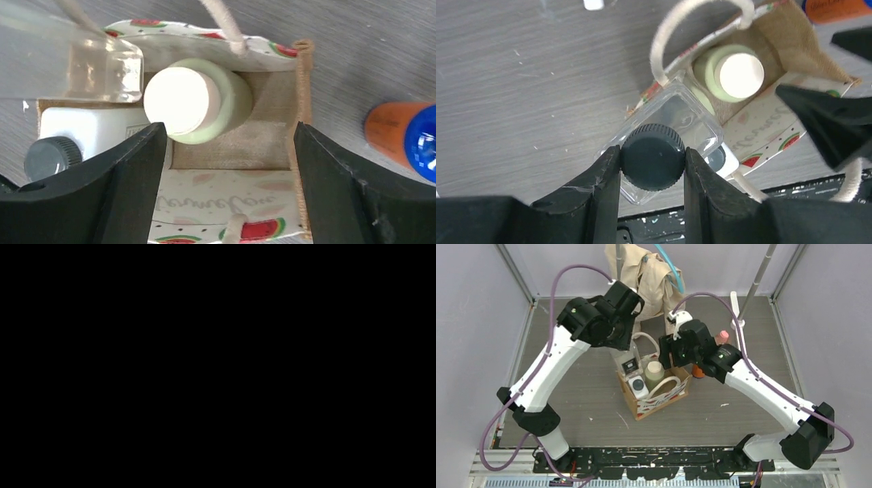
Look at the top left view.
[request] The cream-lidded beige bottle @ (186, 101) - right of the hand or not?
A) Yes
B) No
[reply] B
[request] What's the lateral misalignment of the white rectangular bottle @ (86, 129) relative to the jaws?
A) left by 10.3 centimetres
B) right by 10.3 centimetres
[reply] A
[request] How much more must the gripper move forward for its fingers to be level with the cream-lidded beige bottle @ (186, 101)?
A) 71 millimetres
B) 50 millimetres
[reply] B
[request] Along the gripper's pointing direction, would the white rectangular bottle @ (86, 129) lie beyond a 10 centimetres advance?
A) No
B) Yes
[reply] A
